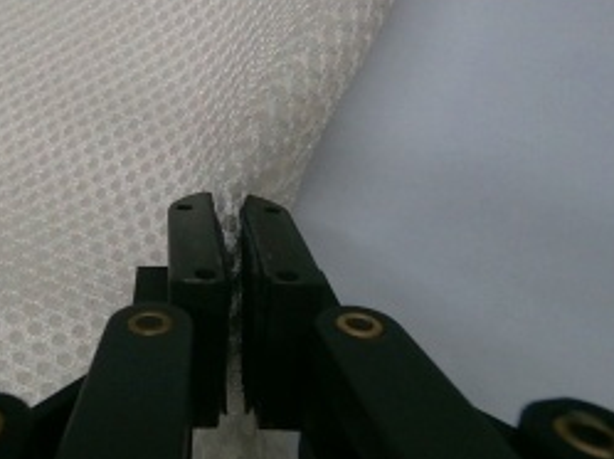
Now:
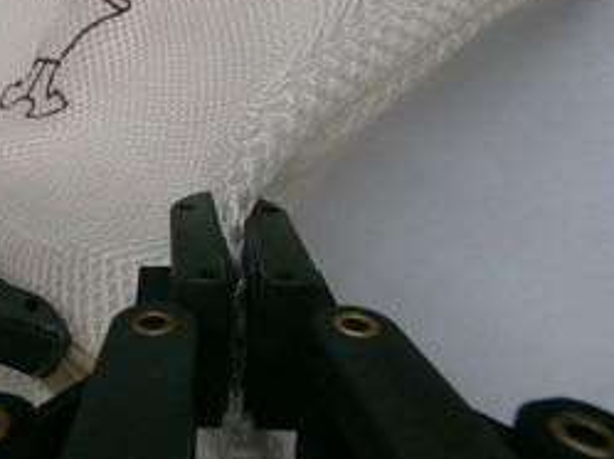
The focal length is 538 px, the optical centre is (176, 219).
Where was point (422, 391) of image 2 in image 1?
on the gripper
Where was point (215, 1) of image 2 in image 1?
out of view
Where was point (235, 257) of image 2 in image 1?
moved
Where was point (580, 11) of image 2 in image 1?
out of view
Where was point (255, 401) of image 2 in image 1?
on the gripper
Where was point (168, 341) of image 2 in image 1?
on the gripper
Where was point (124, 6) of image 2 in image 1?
out of view
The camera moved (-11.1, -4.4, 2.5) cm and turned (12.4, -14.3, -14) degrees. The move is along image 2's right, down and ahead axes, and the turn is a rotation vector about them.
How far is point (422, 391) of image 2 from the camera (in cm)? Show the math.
Same point in image 1: it moves with the camera, so can't triangulate
Depth ≈ 5.7 cm
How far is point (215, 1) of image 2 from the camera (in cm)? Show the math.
Same point in image 1: out of view, so can't triangulate
Depth ≈ 22.2 cm
